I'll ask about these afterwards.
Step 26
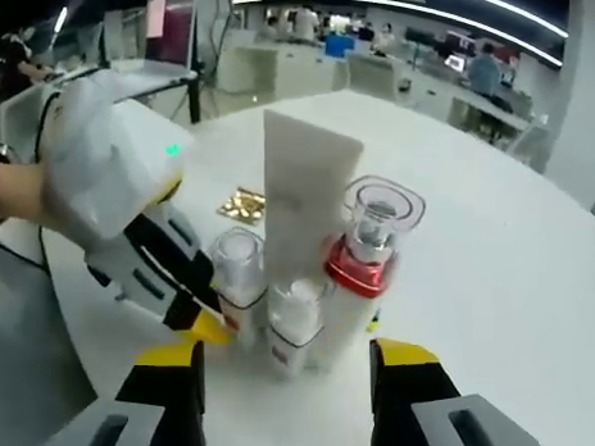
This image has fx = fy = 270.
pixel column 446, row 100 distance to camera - 182.1 centimetres
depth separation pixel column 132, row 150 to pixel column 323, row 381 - 10.3 centimetres
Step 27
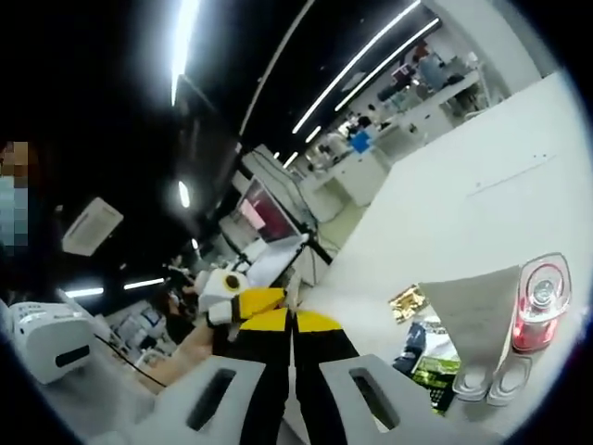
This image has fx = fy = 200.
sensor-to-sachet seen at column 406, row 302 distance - 28.4 centimetres
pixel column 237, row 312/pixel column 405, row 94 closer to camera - pixel column 237, row 312
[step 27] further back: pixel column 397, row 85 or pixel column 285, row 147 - pixel column 285, row 147
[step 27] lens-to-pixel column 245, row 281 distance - 27.9 centimetres
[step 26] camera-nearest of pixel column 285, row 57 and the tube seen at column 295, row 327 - the tube seen at column 295, row 327
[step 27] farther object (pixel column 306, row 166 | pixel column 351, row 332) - pixel column 306, row 166
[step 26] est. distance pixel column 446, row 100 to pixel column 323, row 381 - 231.1 centimetres
